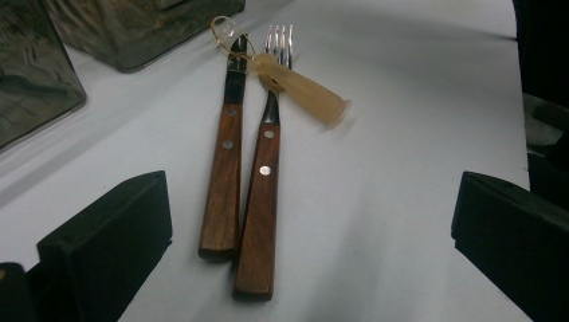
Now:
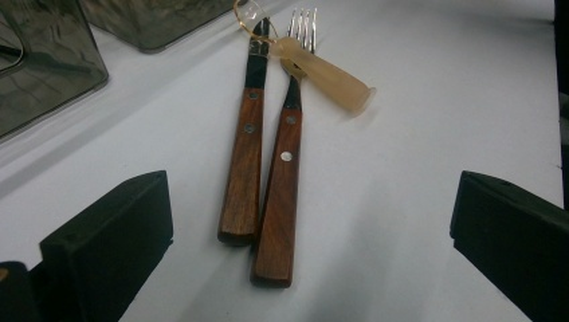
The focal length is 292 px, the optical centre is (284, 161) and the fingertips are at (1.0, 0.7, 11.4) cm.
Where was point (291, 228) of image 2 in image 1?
[271, 241]
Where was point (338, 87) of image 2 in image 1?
[314, 100]
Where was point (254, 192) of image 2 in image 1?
[233, 207]
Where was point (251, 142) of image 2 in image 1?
[230, 158]
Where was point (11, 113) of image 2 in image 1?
out of view
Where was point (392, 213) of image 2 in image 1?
[373, 222]
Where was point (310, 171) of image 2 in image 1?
[289, 183]
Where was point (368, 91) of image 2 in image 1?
[343, 104]
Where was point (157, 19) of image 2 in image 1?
[135, 39]
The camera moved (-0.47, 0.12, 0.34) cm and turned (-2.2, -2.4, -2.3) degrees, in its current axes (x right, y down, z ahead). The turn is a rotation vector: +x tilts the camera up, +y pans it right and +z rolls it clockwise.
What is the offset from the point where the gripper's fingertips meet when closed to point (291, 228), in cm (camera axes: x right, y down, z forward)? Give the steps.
Same point in image 1: (271, 241)
Lens distortion: small
Without the rotation = (271, 241) rotated by (2.2, 2.4, 2.3) degrees = (280, 229)
Parallax in x = 280 - 291 = -11 px
Pixels from centre = 280 - 284 = -4 px
Depth = (focal length × move right - pixels from centre × move ahead) / parallax = (292 × (-0.47) - (-4) × 0.34) / (-11) = (-137.24 - (-1.36)) / (-11) = -135.88 / (-11) = 12.4 cm
Right of the camera = (x - centre x) × depth / focal length = (291 - 284) × 12.4 / 292 = 0.3 cm
Down from the camera = (y - centre y) × depth / focal length = (228 - 161) × 12.4 / 292 = 2.8 cm
From the fingertips = (right, down, depth) - fingertips = (0.3, 2.8, 12.4) - (1.0, 0.7, 11.4) = (-0.7, 2.1, 1.0) cm
Between the fingers? no
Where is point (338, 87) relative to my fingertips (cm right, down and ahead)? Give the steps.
Same point in image 1: (314, 100)
Lens distortion: small
Without the rotation = (314, 100) rotated by (2.2, 2.4, 2.3) degrees = (329, 89)
Parallax in x = 329 - 338 = -9 px, too small to triangulate
Depth by eye ≈ 18.3 cm
Right of the camera = (x - centre x) × depth / focal length = (338 - 284) × 18.3 / 292 = 3.4 cm
Down from the camera = (y - centre y) × depth / focal length = (87 - 161) × 18.3 / 292 = -4.6 cm
From the fingertips = (right, down, depth) - fingertips = (3.4, -4.6, 18.3) - (1.0, 0.7, 11.4) = (2.4, -5.3, 6.9) cm
Between the fingers? no
